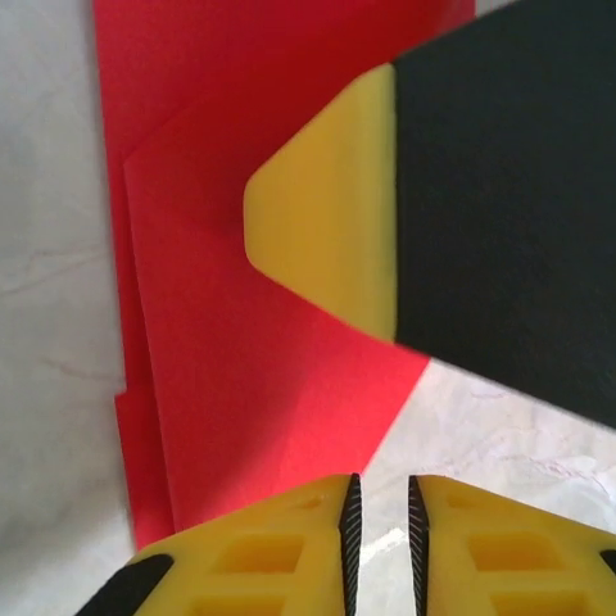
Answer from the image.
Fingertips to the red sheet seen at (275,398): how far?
35 mm.
